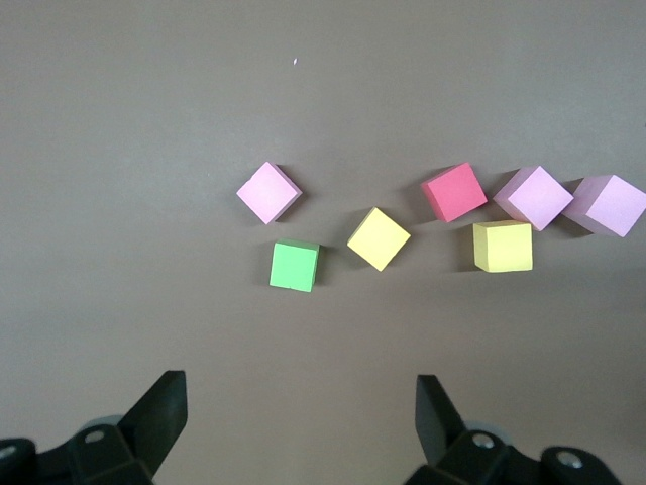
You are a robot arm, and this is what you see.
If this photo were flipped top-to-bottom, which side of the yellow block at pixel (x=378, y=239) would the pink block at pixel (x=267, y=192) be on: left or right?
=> left
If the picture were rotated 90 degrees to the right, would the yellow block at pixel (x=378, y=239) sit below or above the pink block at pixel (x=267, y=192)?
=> below
